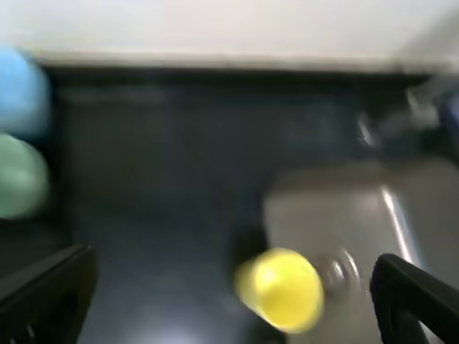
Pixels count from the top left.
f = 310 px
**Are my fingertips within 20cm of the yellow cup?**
no

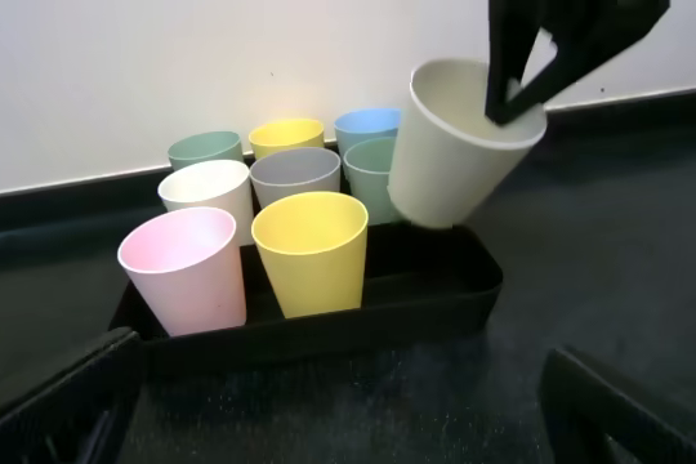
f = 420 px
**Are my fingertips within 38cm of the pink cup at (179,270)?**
yes

